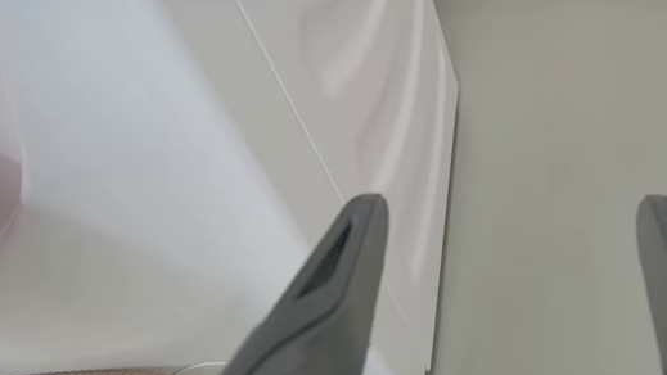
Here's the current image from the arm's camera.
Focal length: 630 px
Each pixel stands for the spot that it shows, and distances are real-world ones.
From point (x=235, y=248) to point (x=94, y=256) it is 80 millimetres.
distance from point (x=519, y=140) to point (x=629, y=66) is roughly 180 millimetres
Relative to the camera, point (x=519, y=140) sits at a depth of 686 millimetres.
Between point (x=629, y=66) and point (x=510, y=262), the lens is nearest to point (x=510, y=262).
The range from the camera to point (x=94, y=256) is 377 millimetres.
